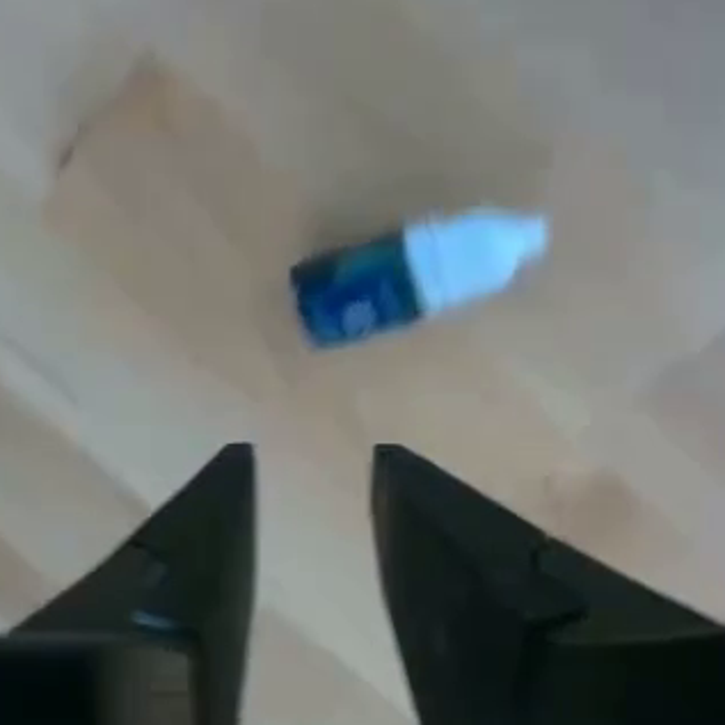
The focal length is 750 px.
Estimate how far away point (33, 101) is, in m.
0.158
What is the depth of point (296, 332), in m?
0.167
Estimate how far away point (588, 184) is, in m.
0.141
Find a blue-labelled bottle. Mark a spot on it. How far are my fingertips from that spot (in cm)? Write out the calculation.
Where the fingertips would meet: at (330, 486), depth ≈ 10.9 cm
Blue-labelled bottle: at (380, 284), depth ≈ 14.3 cm
Ahead = object depth - fingertip depth = 14.3 - 10.9 = 3.4 cm
Right of the fingertips ≈ 1.3 cm
Down from the fingertips ≈ -3.3 cm
Total distance = √(ahead² + right² + down²) = √(3.4² + 1.3² + (-3.3)²) = 4.9 cm
